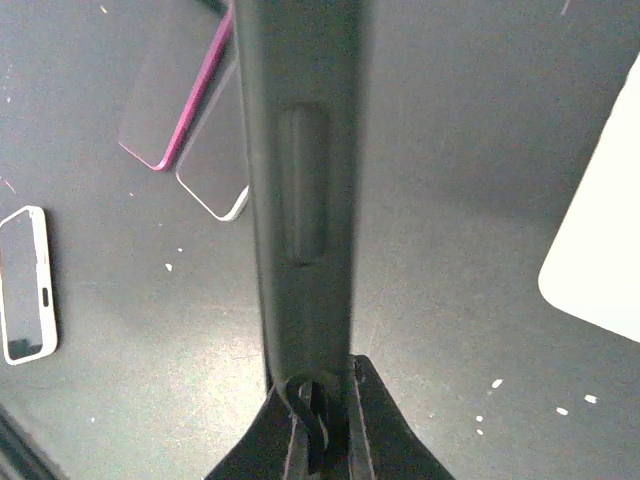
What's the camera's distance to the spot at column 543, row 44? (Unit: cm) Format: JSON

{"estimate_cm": 20.2}

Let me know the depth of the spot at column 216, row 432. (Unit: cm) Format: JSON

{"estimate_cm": 28.1}

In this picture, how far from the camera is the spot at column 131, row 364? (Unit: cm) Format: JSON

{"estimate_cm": 32.6}

